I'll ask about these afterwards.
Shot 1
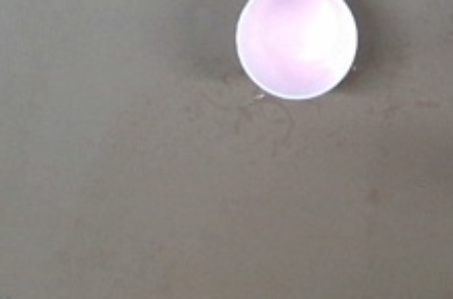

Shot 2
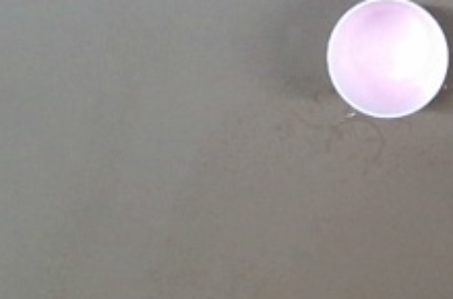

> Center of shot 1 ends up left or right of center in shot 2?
Right
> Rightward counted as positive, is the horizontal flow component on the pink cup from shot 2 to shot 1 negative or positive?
Negative
